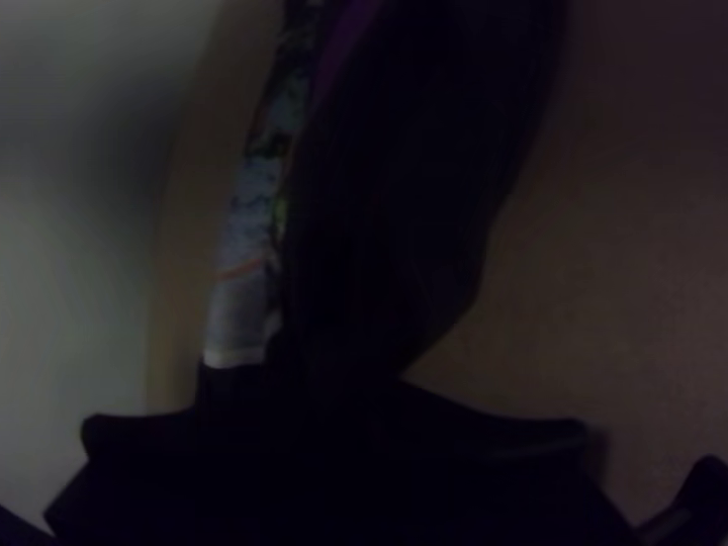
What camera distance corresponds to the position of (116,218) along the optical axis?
42.6 cm

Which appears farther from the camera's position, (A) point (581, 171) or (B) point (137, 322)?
(B) point (137, 322)

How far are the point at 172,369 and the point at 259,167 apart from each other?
25.5 cm

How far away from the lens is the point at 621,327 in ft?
0.252

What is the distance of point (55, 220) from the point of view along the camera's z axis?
1.147 ft

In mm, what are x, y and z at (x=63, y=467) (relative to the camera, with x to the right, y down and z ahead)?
(-482, 321, 339)

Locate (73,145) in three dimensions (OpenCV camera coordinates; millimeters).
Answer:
(-423, -195, 356)

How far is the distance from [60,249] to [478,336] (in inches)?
21.12

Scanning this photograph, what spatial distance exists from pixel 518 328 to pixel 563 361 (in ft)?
0.059

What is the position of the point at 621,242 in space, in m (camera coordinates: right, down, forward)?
(0.073, -0.009, 0.079)

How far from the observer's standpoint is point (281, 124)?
0.395ft

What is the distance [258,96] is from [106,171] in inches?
14.10

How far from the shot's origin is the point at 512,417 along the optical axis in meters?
0.093

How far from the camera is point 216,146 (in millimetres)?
263

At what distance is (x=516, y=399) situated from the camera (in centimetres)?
9.4

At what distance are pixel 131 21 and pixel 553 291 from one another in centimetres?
68.9

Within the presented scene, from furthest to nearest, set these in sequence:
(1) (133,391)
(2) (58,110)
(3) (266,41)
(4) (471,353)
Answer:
(1) (133,391) > (2) (58,110) > (3) (266,41) > (4) (471,353)

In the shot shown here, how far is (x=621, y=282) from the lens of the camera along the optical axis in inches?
3.08

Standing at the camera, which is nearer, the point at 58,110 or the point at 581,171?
the point at 581,171

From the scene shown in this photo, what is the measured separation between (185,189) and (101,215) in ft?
0.778

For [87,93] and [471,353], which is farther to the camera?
[87,93]

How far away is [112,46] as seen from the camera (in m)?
0.368

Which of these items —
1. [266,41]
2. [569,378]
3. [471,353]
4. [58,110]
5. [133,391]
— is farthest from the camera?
[133,391]
